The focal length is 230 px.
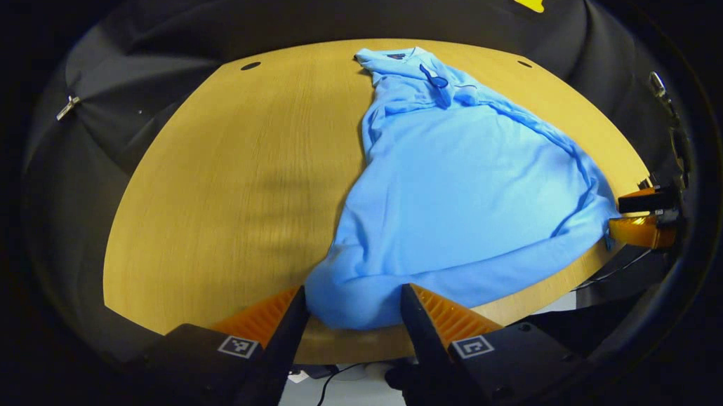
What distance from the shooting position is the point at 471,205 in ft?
0.569

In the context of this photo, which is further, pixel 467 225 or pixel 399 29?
pixel 399 29

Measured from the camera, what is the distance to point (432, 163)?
0.657ft

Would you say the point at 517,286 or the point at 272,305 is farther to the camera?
the point at 517,286

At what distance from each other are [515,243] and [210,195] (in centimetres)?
29.0

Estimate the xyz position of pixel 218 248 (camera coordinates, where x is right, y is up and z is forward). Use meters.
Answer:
(-0.123, -0.047, 0.164)

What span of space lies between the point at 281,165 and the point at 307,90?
0.620ft

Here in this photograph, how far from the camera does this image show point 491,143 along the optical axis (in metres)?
0.214

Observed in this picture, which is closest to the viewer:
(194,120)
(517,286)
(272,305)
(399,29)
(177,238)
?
(272,305)

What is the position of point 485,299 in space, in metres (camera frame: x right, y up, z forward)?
(0.087, -0.078, 0.127)

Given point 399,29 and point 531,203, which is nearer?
point 531,203

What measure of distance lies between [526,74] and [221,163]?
2.382ft

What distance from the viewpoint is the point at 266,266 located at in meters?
0.156

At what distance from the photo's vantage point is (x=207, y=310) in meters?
0.130

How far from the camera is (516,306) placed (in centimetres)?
12.5

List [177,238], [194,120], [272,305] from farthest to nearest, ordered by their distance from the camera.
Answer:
[194,120] > [177,238] > [272,305]

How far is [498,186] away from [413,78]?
230mm

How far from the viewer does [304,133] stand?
0.244m

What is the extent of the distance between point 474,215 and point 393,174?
0.080m

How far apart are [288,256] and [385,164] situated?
12.0 centimetres

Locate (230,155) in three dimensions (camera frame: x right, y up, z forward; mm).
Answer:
(-157, 63, 231)

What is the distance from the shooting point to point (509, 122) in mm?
236

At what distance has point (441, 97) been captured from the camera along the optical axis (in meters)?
0.247
